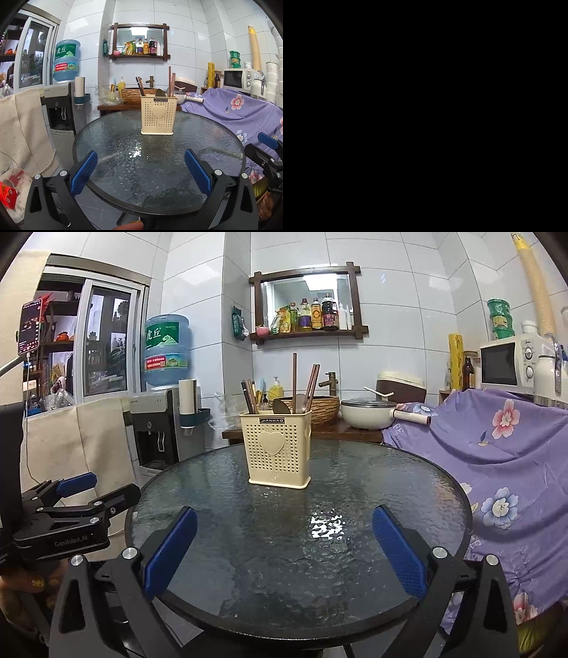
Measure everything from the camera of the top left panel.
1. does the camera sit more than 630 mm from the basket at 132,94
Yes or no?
yes
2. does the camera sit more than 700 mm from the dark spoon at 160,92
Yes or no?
no
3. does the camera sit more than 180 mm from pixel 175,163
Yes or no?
yes
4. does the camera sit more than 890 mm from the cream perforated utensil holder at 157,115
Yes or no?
no
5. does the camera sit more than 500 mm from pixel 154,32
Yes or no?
yes
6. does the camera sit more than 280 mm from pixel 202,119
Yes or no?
yes
